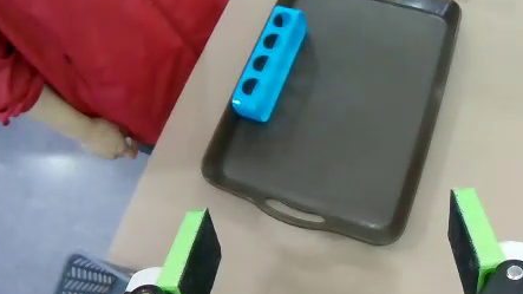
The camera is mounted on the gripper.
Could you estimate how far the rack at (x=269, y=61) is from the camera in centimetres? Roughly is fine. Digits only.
60

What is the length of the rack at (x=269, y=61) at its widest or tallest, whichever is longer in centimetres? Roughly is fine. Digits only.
18

